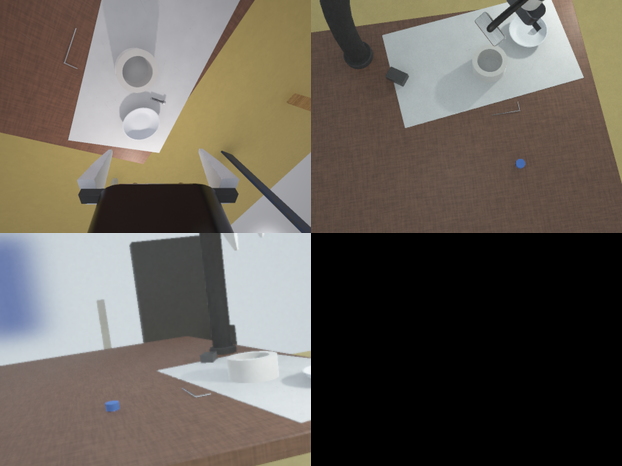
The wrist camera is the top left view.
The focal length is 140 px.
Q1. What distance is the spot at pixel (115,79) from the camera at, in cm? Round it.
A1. Approximately 38 cm.

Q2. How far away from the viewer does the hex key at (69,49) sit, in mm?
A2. The camera is 310 mm from the hex key at (69,49).

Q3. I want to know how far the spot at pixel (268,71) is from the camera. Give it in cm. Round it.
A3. 175 cm from the camera.

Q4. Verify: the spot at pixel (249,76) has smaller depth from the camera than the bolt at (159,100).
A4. No.

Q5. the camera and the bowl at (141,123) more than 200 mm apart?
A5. Yes.

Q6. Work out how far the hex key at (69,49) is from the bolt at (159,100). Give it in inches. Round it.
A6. Roughly 11 in.

